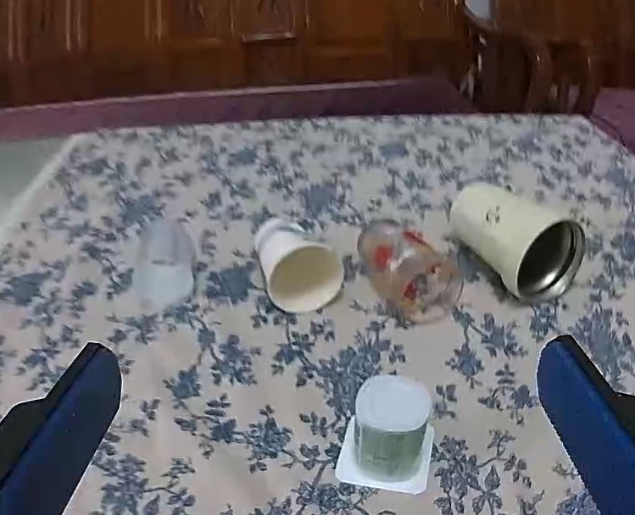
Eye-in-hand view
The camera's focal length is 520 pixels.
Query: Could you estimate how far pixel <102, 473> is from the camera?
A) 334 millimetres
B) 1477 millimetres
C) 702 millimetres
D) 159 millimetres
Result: A
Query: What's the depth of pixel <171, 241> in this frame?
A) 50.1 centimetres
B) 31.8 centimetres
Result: A
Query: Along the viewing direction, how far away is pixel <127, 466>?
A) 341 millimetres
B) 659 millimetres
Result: A
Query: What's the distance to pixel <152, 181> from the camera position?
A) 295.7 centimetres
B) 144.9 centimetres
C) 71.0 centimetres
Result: C
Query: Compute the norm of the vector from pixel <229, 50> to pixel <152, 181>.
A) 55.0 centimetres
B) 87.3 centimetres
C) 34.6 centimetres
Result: B
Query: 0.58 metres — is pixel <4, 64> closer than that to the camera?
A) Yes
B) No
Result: B
